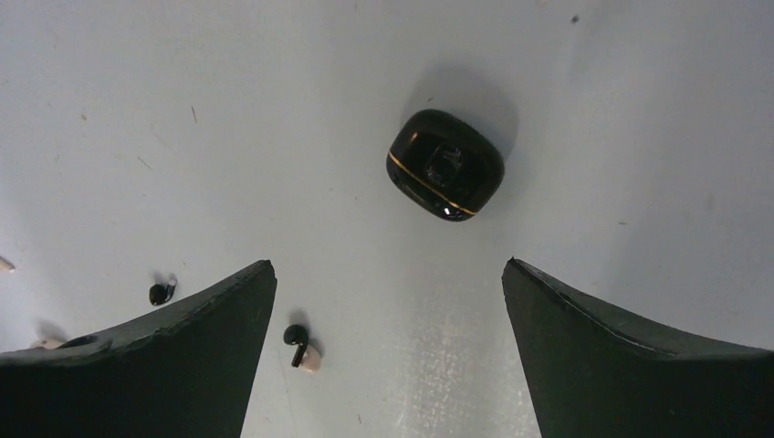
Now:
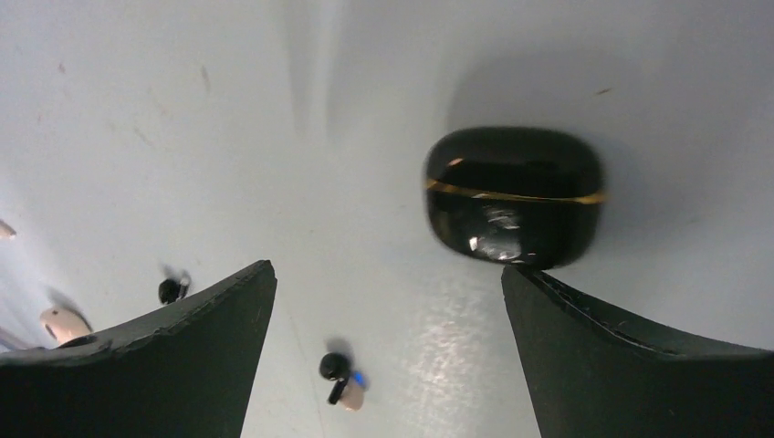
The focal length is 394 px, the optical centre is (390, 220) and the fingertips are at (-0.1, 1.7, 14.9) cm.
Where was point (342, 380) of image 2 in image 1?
[302, 344]
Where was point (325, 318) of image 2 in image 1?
[287, 294]
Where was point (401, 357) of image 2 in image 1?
[353, 326]
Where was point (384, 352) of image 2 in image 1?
[339, 322]
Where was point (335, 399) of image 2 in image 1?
[297, 362]
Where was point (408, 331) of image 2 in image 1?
[361, 302]
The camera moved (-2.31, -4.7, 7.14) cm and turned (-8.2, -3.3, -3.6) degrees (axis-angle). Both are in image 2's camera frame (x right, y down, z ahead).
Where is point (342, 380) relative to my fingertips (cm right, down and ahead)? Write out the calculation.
Same point in image 1: (302, 344)
Lens distortion: small
With the camera's turn undone = (302, 344) rotated by (8.2, 3.3, 3.6) degrees = (322, 279)
Disparity in y = 279 - 380 = -101 px
Pixels from centre = 279 - 220 = 59 px
Depth = (focal length · move down - pixels from centre · move ahead) / disparity = (394 · (-4.7) - 59 · 7.14) / (-101) = (-1851.8 - 421.26) / (-101) = -2273.06 / (-101) = 22.5 cm
Right of the camera = (x - centre x) · depth / focal length = (342 - 390) · 22.5 / 394 = -2.7 cm
Down from the camera = (y - centre y) · depth / focal length = (380 - 220) · 22.5 / 394 = 9.1 cm
Offset = (right, down, depth) - fingertips = (-2.7, 9.1, 22.5) - (-0.1, 1.7, 14.9) = (-2.6, 7.4, 7.6) cm
If I closed now, would that point be between the fingertips? no
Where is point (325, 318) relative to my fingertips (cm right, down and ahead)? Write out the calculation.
Same point in image 1: (287, 294)
Lens distortion: small
With the camera's turn undone = (287, 294) rotated by (8.2, 3.3, 3.6) degrees = (310, 231)
Disparity in y = 231 - 318 = -87 px
Pixels from centre = 231 - 220 = 11 px
Depth = (focal length · move down - pixels from centre · move ahead) / disparity = (394 · (-4.7) - 11 · 7.14) / (-87) = (-1851.8 - 78.54) / (-87) = -1930.34 / (-87) = 22.2 cm
Right of the camera = (x - centre x) · depth / focal length = (325 - 390) · 22.2 / 394 = -3.7 cm
Down from the camera = (y - centre y) · depth / focal length = (318 - 220) · 22.2 / 394 = 5.5 cm
Offset = (right, down, depth) - fingertips = (-3.7, 5.5, 22.2) - (-0.1, 1.7, 14.9) = (-3.6, 3.8, 7.3) cm
If I closed now, would that point be between the fingertips? no
